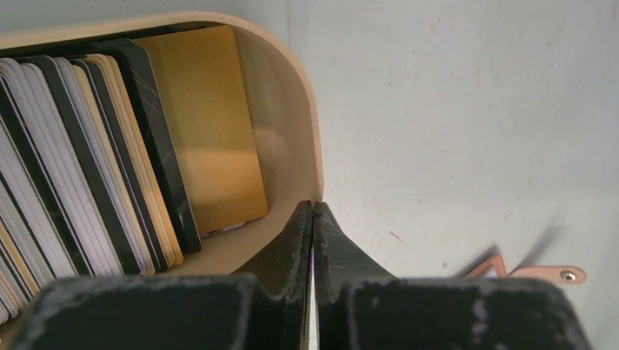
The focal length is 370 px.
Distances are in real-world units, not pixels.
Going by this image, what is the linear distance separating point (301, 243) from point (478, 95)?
0.17m

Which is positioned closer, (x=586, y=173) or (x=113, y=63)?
(x=113, y=63)

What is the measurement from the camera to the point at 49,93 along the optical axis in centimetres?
11.5

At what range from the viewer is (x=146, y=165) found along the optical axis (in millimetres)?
136

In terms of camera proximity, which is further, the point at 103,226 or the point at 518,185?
the point at 518,185

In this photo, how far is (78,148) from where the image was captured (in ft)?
0.40

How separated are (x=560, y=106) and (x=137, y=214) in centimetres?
25.8

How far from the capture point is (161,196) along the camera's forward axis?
142 millimetres

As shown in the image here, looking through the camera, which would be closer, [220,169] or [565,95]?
[220,169]

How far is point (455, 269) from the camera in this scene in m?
0.27

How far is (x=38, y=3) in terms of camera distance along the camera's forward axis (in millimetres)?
126

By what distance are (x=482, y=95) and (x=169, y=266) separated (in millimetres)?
188

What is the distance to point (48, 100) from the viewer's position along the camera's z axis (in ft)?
0.38

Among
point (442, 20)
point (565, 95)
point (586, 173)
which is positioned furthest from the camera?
point (586, 173)

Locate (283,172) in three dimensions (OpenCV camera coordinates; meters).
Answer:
(-0.012, -0.001, 0.173)

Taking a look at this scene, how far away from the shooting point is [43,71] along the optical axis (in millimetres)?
113

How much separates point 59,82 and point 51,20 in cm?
3.1

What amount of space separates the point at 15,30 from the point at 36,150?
0.145 feet

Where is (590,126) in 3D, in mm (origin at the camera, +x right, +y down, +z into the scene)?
(202, -35, 261)

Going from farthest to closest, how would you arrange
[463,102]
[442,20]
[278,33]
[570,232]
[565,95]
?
[570,232], [565,95], [463,102], [442,20], [278,33]

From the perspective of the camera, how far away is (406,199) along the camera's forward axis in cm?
22.5

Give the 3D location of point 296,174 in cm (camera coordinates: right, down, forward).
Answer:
(-0.6, 0.0, 17.0)

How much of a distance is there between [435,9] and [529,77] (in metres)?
0.09
